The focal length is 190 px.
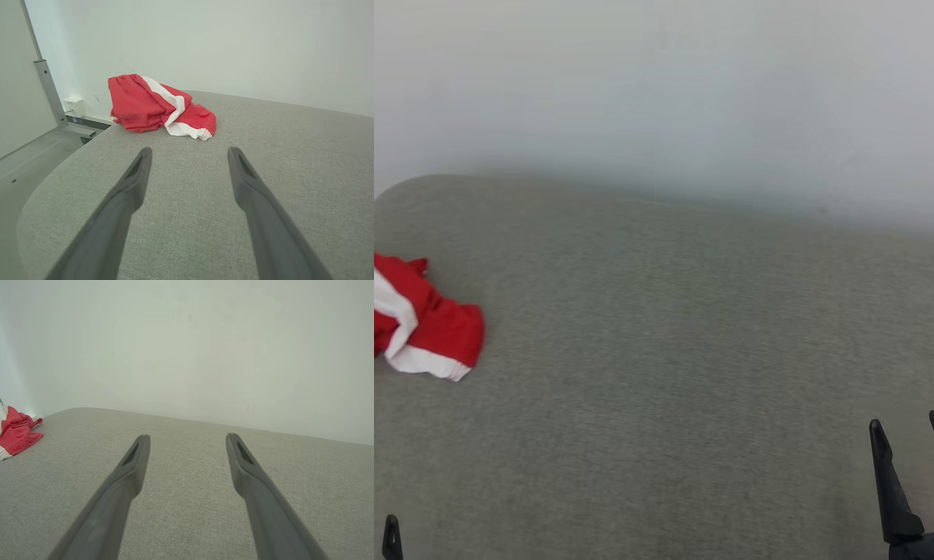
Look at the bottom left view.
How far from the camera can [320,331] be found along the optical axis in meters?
0.439

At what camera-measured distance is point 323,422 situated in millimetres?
495

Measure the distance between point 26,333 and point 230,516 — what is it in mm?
1125

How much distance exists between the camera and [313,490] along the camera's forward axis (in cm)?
23.3

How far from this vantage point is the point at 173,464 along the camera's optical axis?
0.299m

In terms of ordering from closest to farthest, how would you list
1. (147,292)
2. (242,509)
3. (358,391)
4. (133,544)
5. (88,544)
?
(88,544), (133,544), (242,509), (358,391), (147,292)

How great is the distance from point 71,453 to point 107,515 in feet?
1.114

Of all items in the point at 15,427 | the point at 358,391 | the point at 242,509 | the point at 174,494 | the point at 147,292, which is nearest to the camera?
the point at 242,509

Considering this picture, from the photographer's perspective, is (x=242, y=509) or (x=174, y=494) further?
(x=174, y=494)

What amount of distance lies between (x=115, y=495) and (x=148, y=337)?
0.635 metres

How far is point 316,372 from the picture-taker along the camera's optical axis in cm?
46.8

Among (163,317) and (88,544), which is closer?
(88,544)

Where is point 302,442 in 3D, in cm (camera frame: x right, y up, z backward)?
(22.0, -4.3, -34.8)

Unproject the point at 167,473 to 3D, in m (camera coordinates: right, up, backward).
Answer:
(-0.030, -0.080, -0.279)

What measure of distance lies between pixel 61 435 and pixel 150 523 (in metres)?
0.332

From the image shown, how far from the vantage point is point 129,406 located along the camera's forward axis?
0.760 metres

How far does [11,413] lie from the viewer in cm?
44.0

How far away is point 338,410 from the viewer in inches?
18.56

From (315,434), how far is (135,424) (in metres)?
0.486

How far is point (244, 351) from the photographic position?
1.720 feet

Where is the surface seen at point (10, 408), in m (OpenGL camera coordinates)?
(-0.427, 0.027, -0.462)

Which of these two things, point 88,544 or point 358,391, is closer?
point 88,544

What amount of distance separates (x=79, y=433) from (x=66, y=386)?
1.881 ft
